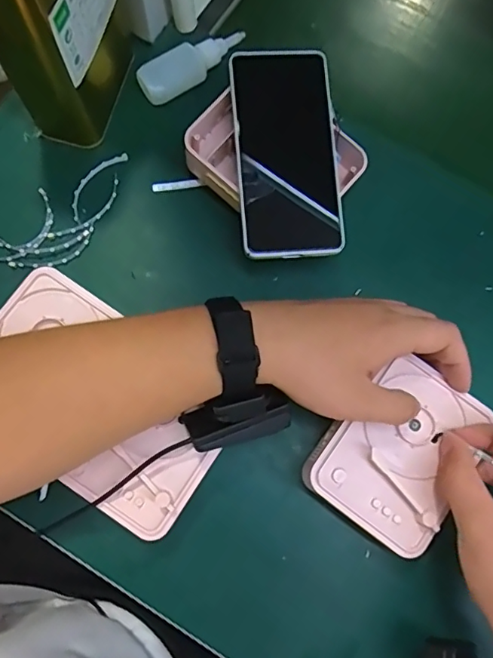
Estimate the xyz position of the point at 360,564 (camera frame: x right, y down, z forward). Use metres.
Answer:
(0.088, 0.181, 0.397)

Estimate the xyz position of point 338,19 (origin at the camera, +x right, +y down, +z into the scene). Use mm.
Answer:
(126, -421, 704)

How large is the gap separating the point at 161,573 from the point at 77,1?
41.4 cm

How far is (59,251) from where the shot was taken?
0.435 metres

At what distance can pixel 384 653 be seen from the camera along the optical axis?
1.244 feet

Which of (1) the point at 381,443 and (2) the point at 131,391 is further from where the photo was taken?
(1) the point at 381,443

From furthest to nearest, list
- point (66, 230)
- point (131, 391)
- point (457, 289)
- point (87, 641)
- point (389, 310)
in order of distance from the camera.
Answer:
point (457, 289), point (66, 230), point (87, 641), point (389, 310), point (131, 391)

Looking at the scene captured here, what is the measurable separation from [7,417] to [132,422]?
0.233 feet

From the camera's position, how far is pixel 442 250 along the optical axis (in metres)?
0.519

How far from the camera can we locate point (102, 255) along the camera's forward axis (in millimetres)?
443

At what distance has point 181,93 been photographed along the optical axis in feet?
1.534

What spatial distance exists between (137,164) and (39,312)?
6.40 inches

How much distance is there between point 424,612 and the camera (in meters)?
0.381

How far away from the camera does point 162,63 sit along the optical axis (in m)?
0.459

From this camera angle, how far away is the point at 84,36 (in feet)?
1.233

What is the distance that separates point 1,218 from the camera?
0.442m

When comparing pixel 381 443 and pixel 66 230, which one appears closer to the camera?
pixel 381 443

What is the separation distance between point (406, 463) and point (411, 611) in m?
0.113

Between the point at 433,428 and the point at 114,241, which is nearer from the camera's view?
the point at 433,428

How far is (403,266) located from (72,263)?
0.320 m

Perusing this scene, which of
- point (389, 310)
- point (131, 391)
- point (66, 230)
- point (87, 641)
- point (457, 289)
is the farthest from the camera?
point (457, 289)

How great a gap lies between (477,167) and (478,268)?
1.764 ft

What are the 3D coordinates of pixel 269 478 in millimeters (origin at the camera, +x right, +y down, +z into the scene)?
(18, 119, 409)
